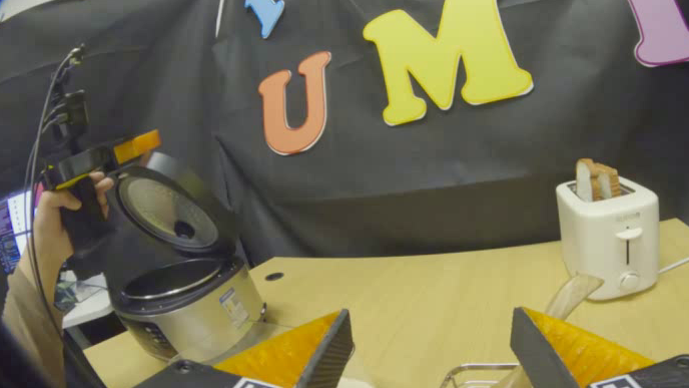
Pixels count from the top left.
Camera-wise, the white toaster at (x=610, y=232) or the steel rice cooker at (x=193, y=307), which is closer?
the white toaster
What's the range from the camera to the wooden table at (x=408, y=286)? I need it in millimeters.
roughly 636 mm
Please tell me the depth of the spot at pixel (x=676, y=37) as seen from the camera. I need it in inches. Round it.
roughly 11 in
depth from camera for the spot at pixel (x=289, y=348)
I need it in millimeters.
roughly 112 mm
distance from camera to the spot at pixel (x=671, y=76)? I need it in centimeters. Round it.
roughly 33 cm
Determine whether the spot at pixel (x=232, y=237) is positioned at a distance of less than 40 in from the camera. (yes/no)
yes
